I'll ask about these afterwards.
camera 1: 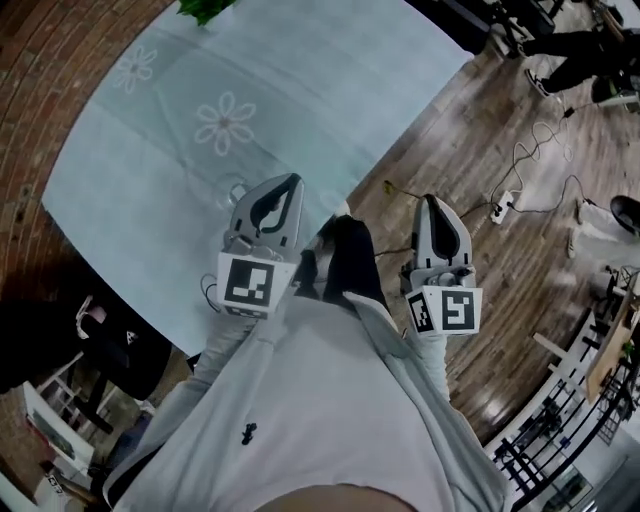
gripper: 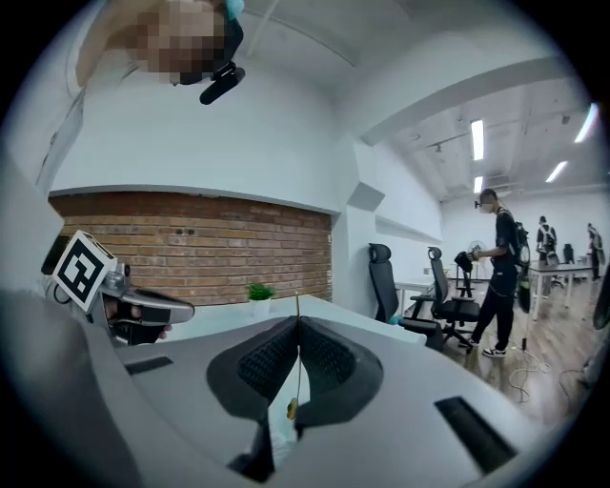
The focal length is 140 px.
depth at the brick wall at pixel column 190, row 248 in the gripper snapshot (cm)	70.7
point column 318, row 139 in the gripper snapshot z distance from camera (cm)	108.2
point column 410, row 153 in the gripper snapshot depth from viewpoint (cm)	213.6
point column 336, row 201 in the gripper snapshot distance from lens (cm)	113.8
